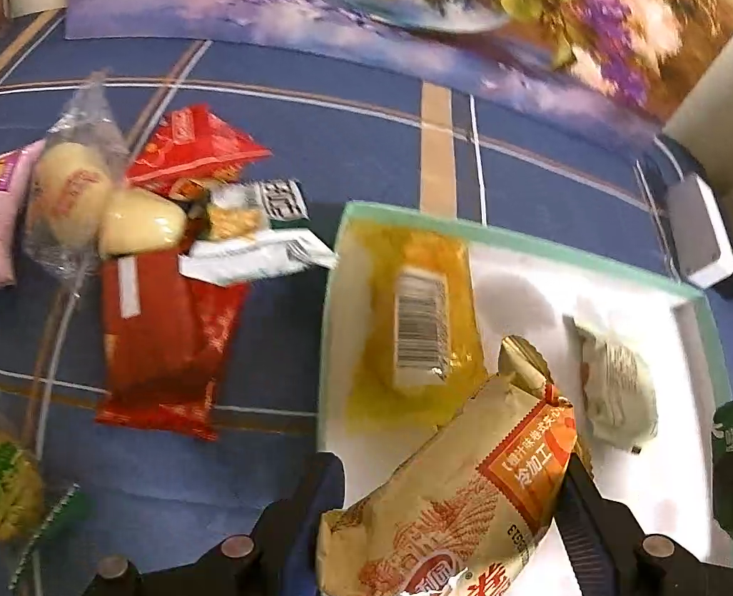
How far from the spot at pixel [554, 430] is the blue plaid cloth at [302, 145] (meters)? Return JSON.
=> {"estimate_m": 0.241}
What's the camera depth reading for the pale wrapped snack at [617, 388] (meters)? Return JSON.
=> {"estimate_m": 0.221}
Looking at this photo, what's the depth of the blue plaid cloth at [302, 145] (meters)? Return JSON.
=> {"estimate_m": 0.275}
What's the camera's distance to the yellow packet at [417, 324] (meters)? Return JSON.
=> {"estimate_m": 0.182}
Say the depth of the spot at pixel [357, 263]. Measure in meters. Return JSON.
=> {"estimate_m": 0.210}
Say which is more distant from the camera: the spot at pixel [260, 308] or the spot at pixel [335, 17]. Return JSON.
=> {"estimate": "spot at pixel [335, 17]"}
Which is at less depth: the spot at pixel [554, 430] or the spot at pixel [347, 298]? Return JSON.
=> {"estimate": "spot at pixel [554, 430]"}
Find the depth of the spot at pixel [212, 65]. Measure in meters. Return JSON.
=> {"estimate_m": 0.298}
